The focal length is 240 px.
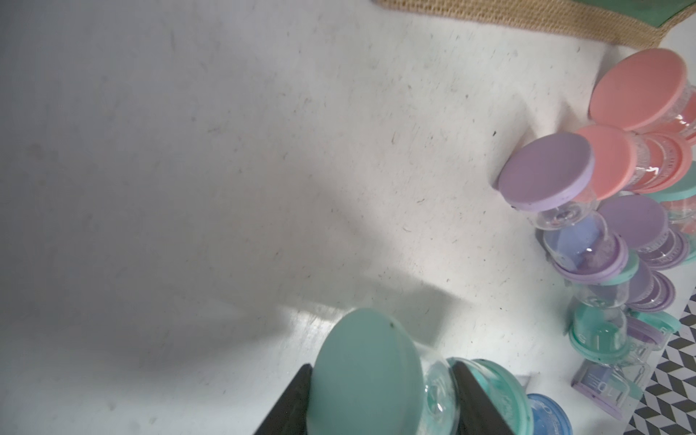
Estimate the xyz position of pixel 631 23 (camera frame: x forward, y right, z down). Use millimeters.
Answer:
(173, 191, -136)

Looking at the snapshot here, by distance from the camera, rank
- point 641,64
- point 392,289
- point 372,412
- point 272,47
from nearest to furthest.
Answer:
point 372,412
point 272,47
point 392,289
point 641,64

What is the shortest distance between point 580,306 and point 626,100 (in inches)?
6.80

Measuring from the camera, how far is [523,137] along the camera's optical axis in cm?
15.8

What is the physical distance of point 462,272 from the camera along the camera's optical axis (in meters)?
0.16

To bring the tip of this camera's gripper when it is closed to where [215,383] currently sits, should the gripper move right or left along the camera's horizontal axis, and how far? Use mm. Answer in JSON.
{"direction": "left", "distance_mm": 63}

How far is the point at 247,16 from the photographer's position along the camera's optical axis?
0.08m

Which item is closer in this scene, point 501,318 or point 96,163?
point 96,163

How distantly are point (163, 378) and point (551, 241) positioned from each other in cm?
23.6

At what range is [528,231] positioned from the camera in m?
0.19

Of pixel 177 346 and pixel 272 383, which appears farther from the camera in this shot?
pixel 272 383

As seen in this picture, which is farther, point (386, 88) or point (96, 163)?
point (386, 88)

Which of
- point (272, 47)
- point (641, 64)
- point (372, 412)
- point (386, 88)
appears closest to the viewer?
point (372, 412)

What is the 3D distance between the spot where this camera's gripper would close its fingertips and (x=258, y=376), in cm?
5.3

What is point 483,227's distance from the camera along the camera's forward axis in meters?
0.16

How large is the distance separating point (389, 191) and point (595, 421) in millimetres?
557

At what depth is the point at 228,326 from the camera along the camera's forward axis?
0.10 meters

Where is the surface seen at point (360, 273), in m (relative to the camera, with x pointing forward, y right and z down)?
(0.124, -0.001, 0.022)

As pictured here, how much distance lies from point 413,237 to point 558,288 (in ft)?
0.62

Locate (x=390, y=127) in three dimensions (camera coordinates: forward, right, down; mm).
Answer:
(114, 14, -44)

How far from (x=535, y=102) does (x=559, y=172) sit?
0.181 feet

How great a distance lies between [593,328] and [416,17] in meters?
0.28

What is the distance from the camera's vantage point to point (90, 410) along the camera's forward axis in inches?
3.40

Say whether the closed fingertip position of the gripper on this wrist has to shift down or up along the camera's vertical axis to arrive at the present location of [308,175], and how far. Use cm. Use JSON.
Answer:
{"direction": "up", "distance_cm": 7.1}

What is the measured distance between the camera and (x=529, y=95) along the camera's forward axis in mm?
151

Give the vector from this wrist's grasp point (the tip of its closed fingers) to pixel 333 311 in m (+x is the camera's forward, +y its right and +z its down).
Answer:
(0.027, -0.014, -0.011)

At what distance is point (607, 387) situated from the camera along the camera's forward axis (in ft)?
0.90
